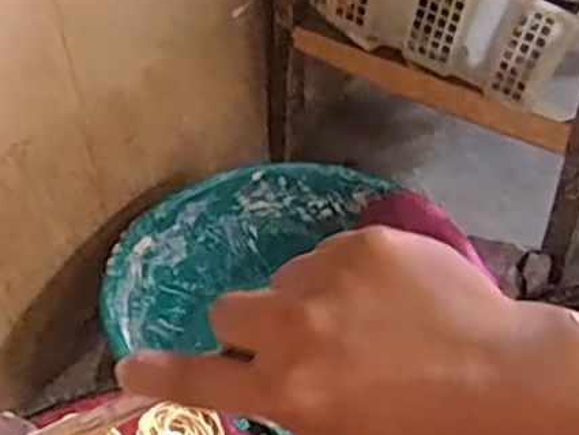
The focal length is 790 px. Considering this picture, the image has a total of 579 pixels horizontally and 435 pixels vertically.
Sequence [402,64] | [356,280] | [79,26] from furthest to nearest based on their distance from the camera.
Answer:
[402,64]
[79,26]
[356,280]

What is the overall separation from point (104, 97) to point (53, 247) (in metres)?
0.19

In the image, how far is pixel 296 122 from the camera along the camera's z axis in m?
1.31

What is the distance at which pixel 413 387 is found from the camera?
263 millimetres

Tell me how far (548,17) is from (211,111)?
50.8cm

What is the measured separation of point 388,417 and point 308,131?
1.08 metres

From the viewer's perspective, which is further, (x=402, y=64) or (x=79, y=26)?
(x=402, y=64)

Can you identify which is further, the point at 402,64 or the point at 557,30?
the point at 402,64

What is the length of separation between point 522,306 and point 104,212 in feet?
2.73

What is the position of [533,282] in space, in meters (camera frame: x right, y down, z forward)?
(0.342, 0.091, 1.079)

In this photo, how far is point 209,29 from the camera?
1.13m

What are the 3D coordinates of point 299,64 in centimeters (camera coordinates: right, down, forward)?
(1.8, -23.2, 124.0)

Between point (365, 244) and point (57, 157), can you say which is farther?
point (57, 157)

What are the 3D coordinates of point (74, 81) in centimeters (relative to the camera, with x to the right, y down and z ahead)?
(-23.4, -14.9, 92.6)

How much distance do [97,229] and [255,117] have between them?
1.184 ft

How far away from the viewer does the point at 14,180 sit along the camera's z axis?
35.54 inches

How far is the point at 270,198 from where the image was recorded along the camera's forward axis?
1142 mm

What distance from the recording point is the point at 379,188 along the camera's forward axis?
3.626 feet

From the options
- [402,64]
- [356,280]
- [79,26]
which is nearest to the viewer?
[356,280]

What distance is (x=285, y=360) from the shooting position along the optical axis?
264 millimetres

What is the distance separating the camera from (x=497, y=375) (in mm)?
265

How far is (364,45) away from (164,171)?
0.33 metres

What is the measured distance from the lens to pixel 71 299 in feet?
3.40
